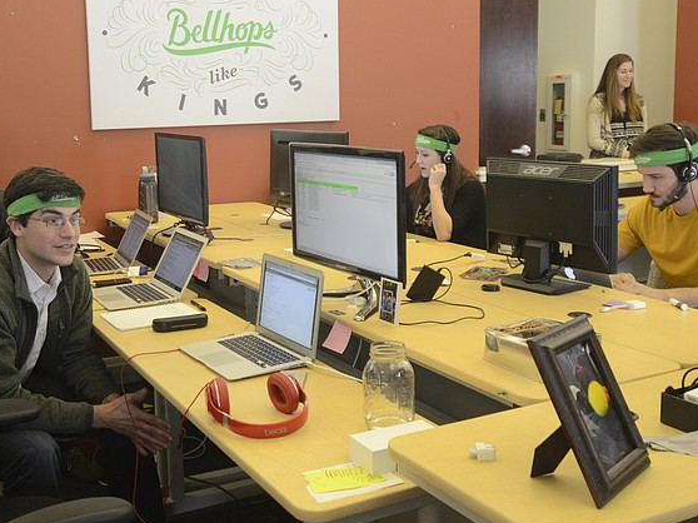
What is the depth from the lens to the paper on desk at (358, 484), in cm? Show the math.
Edge pixels: (307, 491), (393, 473)
Actual span across the line of sight ≈ 16.5 cm
Apparent span = sqrt((393 - 307)^2 + (491 - 473)^2) = 88 px
Focal length ≈ 860 px
Distance from the camera = focal length * actual span / apparent span = 860 * 16.5 / 88 = 161.2 cm
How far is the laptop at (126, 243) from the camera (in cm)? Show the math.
Edge pixels: (90, 275), (151, 218)
Actual span across the line of sight ≈ 36.1 cm
Apparent span = sqrt((151 - 90)^2 + (275 - 218)^2) = 83 px
Distance from the camera = focal length * actual span / apparent span = 860 * 36.1 / 83 = 374.0 cm
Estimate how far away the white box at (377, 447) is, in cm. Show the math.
Edge pixels: (348, 444), (434, 426)
Actual span across the line of sight ≈ 16.9 cm
Apparent span = sqrt((434 - 348)^2 + (444 - 426)^2) = 88 px
Distance from the camera = focal length * actual span / apparent span = 860 * 16.9 / 88 = 165.2 cm
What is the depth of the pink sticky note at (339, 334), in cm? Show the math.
Edge pixels: (345, 322), (330, 351)
Actual span across the line of sight ≈ 9.1 cm
Apparent span = sqrt((345 - 330)^2 + (351 - 322)^2) = 33 px
Distance from the camera = focal length * actual span / apparent span = 860 * 9.1 / 33 = 237.2 cm
